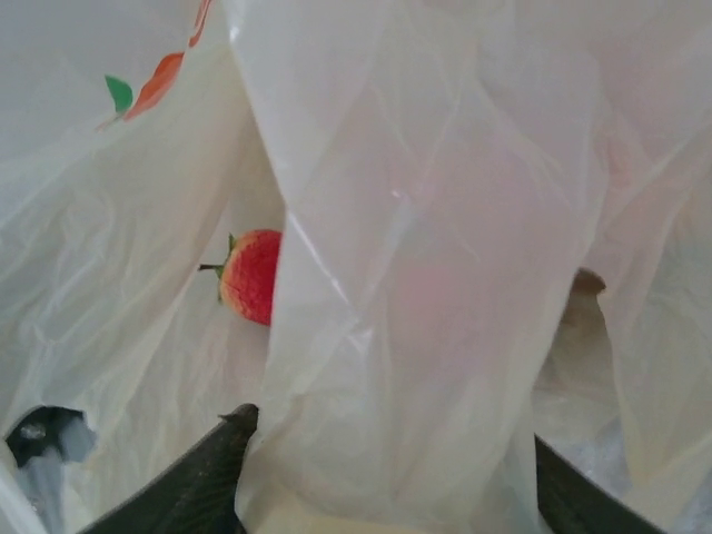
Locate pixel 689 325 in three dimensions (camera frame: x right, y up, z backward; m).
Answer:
(0.142, -0.025, -0.186)

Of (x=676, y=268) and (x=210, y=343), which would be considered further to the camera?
(x=210, y=343)

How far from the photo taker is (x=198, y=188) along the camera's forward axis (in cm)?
32.8

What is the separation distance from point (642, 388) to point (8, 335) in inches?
16.30

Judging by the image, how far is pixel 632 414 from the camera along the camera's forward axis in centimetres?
18.5

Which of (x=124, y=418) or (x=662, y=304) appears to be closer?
(x=662, y=304)

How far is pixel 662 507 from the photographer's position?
0.566 feet

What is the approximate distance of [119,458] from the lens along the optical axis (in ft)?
0.925

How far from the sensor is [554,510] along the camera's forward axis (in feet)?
0.214

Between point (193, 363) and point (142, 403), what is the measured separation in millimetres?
47

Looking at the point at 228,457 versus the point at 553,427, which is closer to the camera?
the point at 228,457

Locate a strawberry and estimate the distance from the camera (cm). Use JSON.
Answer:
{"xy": [250, 277], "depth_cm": 23.4}

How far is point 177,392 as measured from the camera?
0.937 ft

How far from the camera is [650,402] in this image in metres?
0.184

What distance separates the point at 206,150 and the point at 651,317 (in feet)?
1.000

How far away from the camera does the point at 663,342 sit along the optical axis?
0.618ft

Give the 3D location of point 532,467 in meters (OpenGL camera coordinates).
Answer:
(0.029, -0.034, -0.073)

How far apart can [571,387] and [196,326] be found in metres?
0.230
